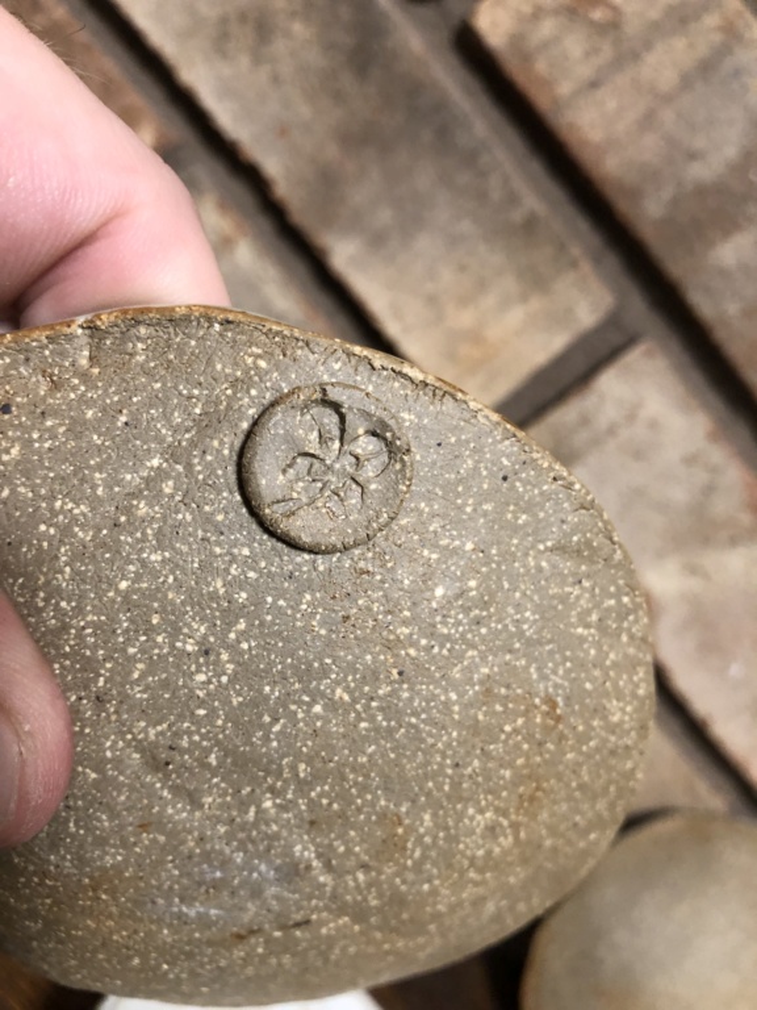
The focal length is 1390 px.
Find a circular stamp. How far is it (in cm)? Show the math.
Position in the image: (326, 467)
Edge pixels: (249, 501), (402, 434)
Size in pixels = √((402 - 249)² + (501 - 434)²) = 167 px
True size ≈ 1.5 cm
Distance = focal length · true size / size in pixels = 1390 · 1.5 / 167 = 12.5 cm
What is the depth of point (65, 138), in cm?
14.5
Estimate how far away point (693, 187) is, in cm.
18.1
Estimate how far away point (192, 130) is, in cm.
18.5
